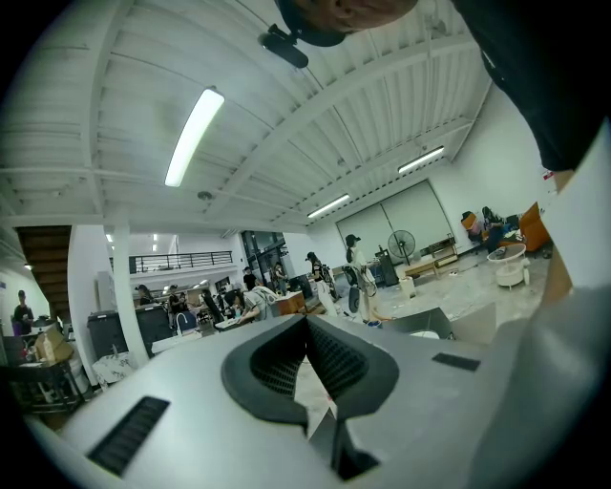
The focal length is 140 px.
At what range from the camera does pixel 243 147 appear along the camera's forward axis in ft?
4.984

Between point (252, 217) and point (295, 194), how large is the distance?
3.905 ft

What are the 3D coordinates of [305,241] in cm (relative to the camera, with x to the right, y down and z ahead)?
(-0.1, -11.2, 498.3)

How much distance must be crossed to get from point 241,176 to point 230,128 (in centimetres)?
68.9

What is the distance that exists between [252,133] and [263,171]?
2.362 ft

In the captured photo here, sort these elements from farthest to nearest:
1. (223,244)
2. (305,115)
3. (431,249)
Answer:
(223,244)
(431,249)
(305,115)

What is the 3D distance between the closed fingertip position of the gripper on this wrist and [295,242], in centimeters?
502.0

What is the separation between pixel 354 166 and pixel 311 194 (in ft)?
3.808

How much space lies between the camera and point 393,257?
4.032 meters

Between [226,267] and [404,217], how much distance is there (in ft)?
20.731

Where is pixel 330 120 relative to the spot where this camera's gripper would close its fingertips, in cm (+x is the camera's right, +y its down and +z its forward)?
(30.8, -163.3, 138.5)

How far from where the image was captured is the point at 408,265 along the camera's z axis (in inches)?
145.29

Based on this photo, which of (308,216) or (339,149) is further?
(308,216)

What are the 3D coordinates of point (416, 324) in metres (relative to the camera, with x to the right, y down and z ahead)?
(0.562, 0.406, 0.571)

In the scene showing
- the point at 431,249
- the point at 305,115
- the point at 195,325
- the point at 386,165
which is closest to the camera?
the point at 305,115

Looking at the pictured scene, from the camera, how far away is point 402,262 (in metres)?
3.920

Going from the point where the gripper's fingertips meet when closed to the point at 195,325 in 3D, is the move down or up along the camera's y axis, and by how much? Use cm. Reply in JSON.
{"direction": "down", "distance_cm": 139.6}

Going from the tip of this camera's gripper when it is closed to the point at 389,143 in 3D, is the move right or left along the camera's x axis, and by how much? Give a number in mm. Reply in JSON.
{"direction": "right", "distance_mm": 1559}

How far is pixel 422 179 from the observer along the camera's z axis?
3.479 metres

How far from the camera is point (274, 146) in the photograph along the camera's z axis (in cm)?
149.2

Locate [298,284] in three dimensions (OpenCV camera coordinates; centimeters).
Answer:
(-25.2, 131.2, 464.0)

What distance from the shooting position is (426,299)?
2.092 metres

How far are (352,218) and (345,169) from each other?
2087mm

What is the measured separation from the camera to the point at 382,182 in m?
3.756

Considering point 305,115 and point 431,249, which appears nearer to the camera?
point 305,115

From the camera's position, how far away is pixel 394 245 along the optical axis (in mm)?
3900

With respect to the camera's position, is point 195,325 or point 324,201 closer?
point 195,325
